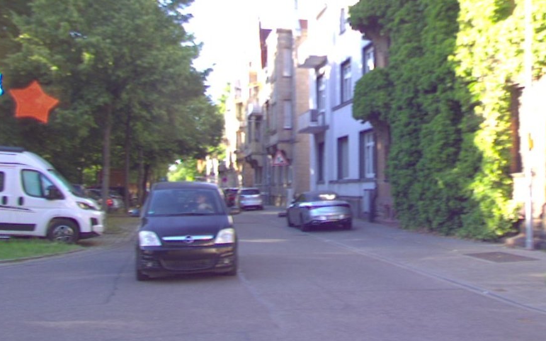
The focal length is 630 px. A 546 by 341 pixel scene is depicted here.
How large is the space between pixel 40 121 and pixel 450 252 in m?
19.4

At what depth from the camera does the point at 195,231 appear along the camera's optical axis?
10035 millimetres

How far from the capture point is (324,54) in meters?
33.4

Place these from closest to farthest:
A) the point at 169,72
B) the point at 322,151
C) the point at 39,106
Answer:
the point at 169,72 < the point at 39,106 < the point at 322,151

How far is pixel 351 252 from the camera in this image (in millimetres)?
12941

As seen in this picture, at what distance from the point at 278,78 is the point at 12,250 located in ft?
103

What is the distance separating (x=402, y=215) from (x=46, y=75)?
1349 cm

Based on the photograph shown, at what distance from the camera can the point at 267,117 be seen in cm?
4675

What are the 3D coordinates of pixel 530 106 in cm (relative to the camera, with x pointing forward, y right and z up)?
(1378, 585, 143)

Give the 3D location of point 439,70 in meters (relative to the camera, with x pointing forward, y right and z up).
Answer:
(18.08, 4.91, 2.85)

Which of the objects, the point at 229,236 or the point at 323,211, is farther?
the point at 323,211

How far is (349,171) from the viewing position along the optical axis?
29.2 meters

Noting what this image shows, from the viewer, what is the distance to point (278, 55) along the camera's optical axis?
43.9 meters

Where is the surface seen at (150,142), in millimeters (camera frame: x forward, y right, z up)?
(52095, -9741, 2170)

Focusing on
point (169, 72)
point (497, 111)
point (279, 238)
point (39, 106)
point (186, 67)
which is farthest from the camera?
point (39, 106)

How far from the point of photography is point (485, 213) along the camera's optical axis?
15.4 m

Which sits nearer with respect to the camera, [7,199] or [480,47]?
[480,47]

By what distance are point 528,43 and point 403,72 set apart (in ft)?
22.5

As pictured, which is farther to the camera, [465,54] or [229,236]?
[465,54]

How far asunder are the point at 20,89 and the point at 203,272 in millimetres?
17183

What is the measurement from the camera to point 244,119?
61486mm

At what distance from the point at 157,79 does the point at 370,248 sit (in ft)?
31.5

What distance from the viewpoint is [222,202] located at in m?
10.9
